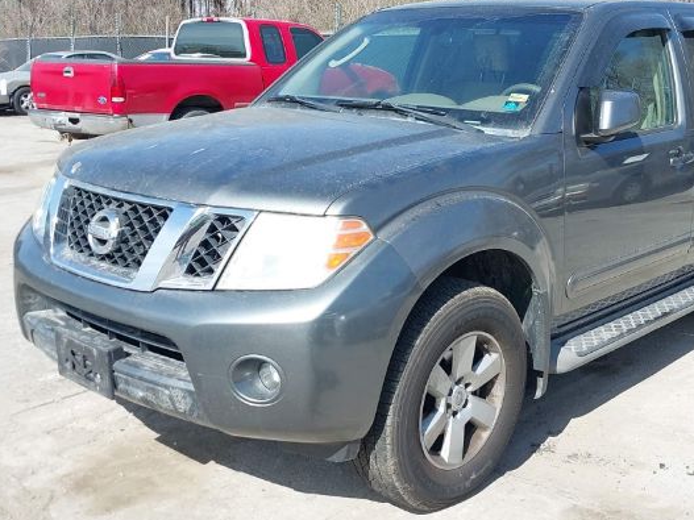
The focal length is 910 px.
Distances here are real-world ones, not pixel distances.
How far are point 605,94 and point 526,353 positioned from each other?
1.16 m

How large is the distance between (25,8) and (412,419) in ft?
133

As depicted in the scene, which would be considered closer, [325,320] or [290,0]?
[325,320]

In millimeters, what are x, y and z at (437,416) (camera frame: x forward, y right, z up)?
(3373, 340, -585)

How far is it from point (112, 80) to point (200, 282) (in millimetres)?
8207

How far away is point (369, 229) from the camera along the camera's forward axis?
119 inches

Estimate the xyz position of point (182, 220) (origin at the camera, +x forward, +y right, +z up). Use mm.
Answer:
(3150, -565, 136)

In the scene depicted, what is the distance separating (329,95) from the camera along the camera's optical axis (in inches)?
178

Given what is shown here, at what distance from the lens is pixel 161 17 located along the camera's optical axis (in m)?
38.5

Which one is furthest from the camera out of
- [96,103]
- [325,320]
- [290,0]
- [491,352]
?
[290,0]

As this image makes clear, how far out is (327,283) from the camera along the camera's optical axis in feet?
9.65

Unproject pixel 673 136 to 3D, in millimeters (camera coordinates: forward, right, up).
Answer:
(4514, 1660, 630)

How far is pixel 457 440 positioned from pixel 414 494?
0.28 m

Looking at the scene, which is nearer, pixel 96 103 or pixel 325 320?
pixel 325 320

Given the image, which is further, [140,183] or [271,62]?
[271,62]

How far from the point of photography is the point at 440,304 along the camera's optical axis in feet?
10.6

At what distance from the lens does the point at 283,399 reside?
9.73 ft

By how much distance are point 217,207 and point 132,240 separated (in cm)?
42

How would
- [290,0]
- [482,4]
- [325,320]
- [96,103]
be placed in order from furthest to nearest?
1. [290,0]
2. [96,103]
3. [482,4]
4. [325,320]

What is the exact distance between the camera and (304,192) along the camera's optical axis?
305 cm

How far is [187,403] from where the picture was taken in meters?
3.11

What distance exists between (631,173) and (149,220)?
7.34 feet

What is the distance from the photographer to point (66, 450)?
158 inches
